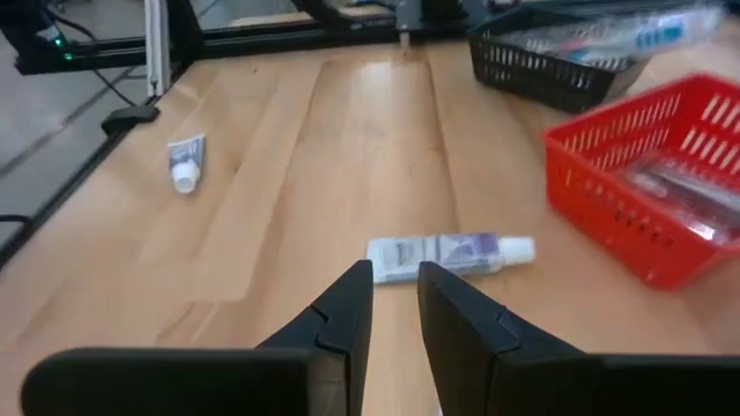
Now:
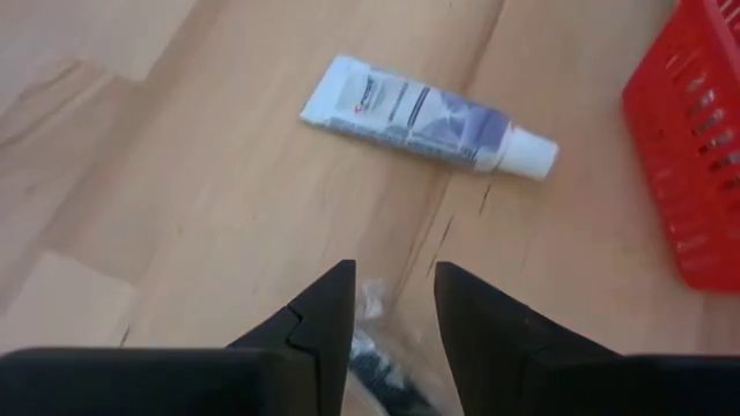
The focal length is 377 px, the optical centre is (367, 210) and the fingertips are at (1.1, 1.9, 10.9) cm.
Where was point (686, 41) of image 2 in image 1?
[561, 165]
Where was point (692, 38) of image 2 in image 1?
[563, 163]
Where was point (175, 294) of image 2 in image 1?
out of view
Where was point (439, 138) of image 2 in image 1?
[459, 260]
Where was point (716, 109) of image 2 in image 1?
[607, 193]
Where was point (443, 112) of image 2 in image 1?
[455, 244]
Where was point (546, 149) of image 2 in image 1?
[526, 243]
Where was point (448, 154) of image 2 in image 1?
[469, 268]
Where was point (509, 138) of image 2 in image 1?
[501, 244]
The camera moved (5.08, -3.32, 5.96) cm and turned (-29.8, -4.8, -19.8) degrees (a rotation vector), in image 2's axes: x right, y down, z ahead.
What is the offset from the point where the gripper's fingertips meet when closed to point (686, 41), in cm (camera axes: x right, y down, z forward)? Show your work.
Same point in image 1: (561, 165)
Lens distortion: small, but the shift is too small to rely on once the turn is undone
Depth by eye: about 12.6 cm
Right of the camera = (x - centre x) * depth / focal length = (686 - 367) * 12.6 / 377 = 10.7 cm
Down from the camera = (y - centre y) * depth / focal length = (41 - 210) * 12.6 / 377 = -5.6 cm
Offset = (right, down, depth) - fingertips = (10.7, -5.6, 12.6) - (1.1, 1.9, 10.9) = (9.6, -7.5, 1.7) cm
Between the fingers? no
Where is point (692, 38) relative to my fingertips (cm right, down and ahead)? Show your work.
Same point in image 1: (563, 163)
Lens distortion: small, but the shift is too small to rely on once the turn is undone
Depth by eye: about 12.3 cm
Right of the camera = (x - centre x) * depth / focal length = (692 - 367) * 12.3 / 377 = 10.6 cm
Down from the camera = (y - centre y) * depth / focal length = (38 - 210) * 12.3 / 377 = -5.6 cm
Offset = (right, down, depth) - fingertips = (10.6, -5.6, 12.3) - (1.1, 1.9, 10.9) = (9.5, -7.5, 1.4) cm
Between the fingers? no
